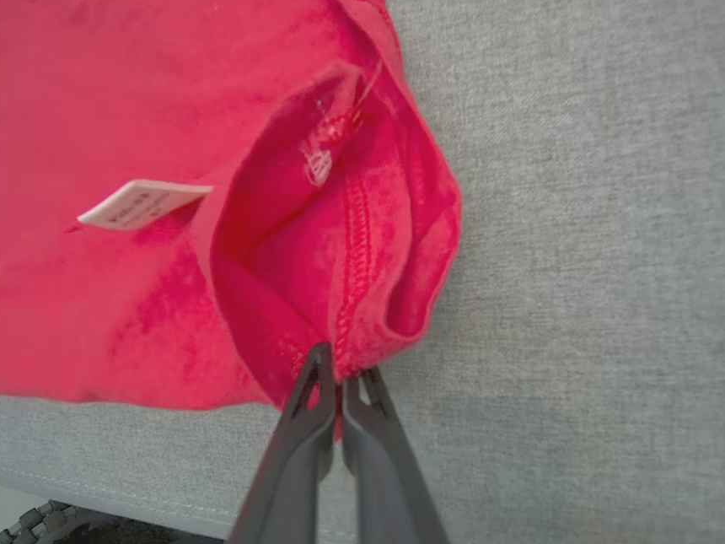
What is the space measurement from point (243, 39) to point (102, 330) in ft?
0.397

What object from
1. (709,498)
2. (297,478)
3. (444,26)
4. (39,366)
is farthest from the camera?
(39,366)

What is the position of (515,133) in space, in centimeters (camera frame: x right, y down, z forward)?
(4.3, -3.8, 12.4)

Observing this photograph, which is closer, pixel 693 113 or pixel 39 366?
pixel 693 113

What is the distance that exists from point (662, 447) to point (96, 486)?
0.206 meters

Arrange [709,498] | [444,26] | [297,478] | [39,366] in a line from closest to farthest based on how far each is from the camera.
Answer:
1. [297,478]
2. [709,498]
3. [444,26]
4. [39,366]

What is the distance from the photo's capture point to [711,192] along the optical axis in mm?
106

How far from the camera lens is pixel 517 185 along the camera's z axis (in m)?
0.121

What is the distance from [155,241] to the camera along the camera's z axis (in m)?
0.155

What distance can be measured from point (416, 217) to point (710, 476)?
0.097 m

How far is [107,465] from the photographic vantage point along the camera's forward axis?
0.535 feet

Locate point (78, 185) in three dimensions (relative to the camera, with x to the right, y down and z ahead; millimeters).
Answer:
(-125, -38, 176)

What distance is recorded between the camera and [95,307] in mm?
156

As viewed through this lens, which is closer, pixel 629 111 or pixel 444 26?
pixel 629 111

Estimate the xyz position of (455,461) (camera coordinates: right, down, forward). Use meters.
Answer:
(0.027, 0.055, 0.118)

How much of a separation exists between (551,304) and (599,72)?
0.065 metres

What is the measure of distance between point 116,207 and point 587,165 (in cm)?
13.8

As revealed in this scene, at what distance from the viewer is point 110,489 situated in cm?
16.1

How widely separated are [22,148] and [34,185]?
25 millimetres

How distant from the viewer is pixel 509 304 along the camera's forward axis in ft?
0.385

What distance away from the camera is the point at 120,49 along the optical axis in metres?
0.182

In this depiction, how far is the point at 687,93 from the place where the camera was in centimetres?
11.3

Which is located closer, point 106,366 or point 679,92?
point 679,92
